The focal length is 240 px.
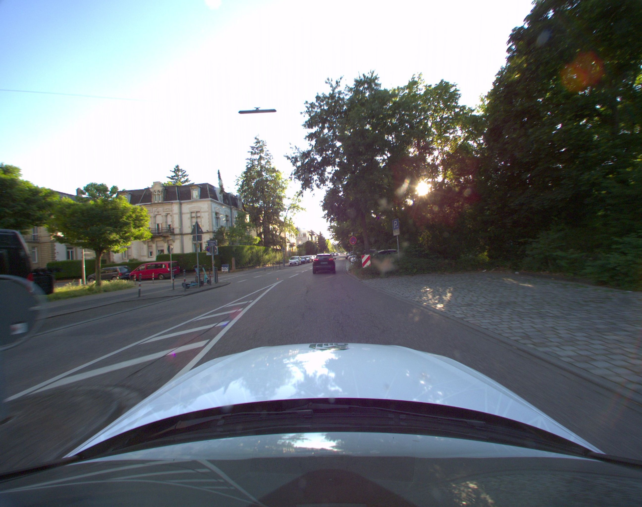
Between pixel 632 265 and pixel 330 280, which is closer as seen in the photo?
pixel 632 265

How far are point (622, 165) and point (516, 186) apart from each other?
13.1 ft

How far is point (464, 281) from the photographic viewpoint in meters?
10.3

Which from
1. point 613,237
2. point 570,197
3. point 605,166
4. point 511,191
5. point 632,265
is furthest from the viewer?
point 511,191

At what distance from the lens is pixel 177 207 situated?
116 ft

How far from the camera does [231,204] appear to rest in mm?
41918

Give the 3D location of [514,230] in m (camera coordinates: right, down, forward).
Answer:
(10.11, -1.13, 12.88)

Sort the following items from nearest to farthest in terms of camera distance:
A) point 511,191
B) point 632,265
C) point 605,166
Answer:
point 632,265, point 605,166, point 511,191

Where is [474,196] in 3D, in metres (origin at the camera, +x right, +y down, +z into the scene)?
(8.52, -3.14, 13.77)

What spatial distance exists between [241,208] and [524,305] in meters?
45.7

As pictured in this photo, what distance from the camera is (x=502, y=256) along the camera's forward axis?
13.4 meters

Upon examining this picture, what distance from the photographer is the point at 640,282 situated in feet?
21.0

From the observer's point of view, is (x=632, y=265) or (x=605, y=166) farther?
(x=605, y=166)

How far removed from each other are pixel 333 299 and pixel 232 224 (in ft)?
123

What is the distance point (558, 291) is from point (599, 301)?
1334 millimetres

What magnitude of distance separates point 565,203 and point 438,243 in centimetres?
595

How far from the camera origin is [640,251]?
252 inches

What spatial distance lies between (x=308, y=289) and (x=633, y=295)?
31.5 ft

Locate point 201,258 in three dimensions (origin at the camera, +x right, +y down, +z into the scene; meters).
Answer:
(-14.72, 0.76, 28.48)

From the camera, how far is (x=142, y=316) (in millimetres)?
6950

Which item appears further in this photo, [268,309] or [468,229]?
[468,229]

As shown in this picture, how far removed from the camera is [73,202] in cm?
1407

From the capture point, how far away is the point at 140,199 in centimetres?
3628
